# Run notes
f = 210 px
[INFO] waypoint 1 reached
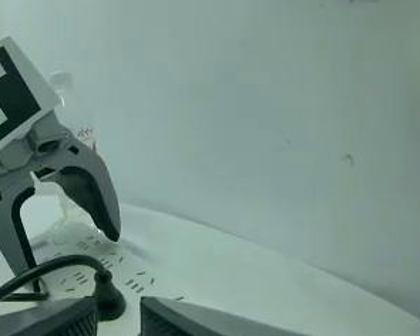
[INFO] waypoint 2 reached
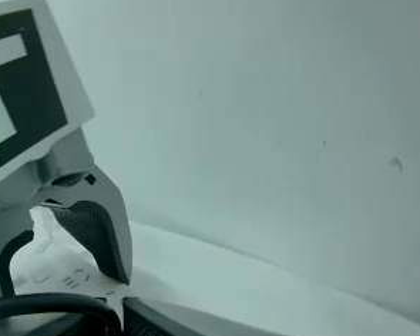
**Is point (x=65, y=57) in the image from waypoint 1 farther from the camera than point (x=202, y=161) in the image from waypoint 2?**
yes

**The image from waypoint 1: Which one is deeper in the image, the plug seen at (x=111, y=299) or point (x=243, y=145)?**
point (x=243, y=145)

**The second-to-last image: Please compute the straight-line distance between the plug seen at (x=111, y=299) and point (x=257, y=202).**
19.7 centimeters

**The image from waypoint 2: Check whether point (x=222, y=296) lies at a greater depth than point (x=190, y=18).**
no

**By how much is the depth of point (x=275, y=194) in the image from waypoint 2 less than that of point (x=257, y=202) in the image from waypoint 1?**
5.2 centimeters

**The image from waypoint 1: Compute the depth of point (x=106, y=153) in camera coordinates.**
40.9 centimeters

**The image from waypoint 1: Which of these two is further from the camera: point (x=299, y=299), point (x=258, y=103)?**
point (x=258, y=103)

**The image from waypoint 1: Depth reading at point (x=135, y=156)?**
36.4 centimeters

